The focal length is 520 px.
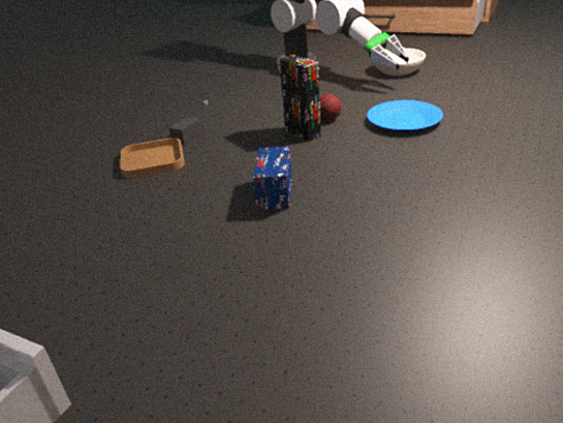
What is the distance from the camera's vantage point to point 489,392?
2.034ft

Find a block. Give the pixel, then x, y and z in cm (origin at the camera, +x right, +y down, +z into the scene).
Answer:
(186, 129), at (-23.4, -20.1, 127.0)

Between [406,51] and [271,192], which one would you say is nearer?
[271,192]

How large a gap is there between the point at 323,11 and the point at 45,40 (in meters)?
1.50

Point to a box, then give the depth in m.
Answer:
(273, 178), 0.961 m

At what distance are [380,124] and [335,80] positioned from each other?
393 millimetres

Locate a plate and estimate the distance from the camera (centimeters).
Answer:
[405, 115], 130.9 centimeters

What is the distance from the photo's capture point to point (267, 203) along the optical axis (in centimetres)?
99.2

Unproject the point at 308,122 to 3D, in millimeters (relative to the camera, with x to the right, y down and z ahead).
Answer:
(63, -208, 1210)

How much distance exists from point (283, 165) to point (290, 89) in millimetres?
298

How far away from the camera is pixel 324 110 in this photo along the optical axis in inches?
50.66

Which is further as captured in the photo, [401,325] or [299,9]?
[299,9]

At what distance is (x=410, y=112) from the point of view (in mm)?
1322

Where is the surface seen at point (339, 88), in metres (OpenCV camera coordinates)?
(0.170, -0.360, 1.520)

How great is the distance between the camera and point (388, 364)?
666 mm

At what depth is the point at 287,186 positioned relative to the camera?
0.97 metres

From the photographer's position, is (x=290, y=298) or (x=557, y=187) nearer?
(x=290, y=298)

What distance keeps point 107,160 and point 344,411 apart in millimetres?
874

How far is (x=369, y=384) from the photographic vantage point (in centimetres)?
64.3

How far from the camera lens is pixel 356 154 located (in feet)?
3.81
